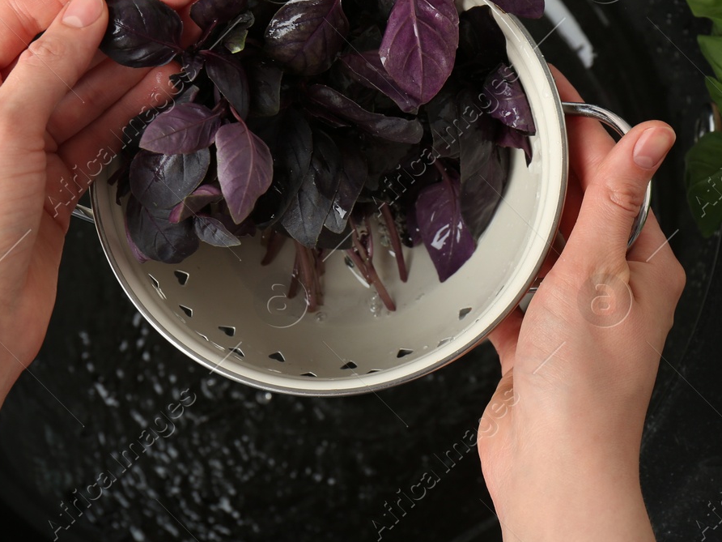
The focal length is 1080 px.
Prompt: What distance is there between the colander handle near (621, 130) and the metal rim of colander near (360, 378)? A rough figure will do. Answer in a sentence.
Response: The real-world distance between the colander handle near (621, 130) and the metal rim of colander near (360, 378) is approximately 5 in.

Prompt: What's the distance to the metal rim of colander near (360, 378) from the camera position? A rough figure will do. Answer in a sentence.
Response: From the viewpoint of this photo, the metal rim of colander near (360, 378) is 16 in away.

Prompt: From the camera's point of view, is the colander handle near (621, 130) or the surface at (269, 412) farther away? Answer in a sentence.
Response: Comparing how far the surface at (269, 412) and the colander handle near (621, 130) are from the camera, the farther is the surface at (269, 412).

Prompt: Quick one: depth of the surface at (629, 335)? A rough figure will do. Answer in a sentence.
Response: Seen from the camera, the surface at (629, 335) lies at a depth of 17 in.

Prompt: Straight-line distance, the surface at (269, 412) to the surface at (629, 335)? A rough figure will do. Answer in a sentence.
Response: The distance from the surface at (269, 412) to the surface at (629, 335) is 8 in.

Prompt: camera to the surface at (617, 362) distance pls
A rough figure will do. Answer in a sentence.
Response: The camera sees the surface at (617, 362) at a depth of 17 in.

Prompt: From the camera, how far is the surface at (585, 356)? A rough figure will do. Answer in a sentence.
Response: From the viewpoint of this photo, the surface at (585, 356) is 17 in away.

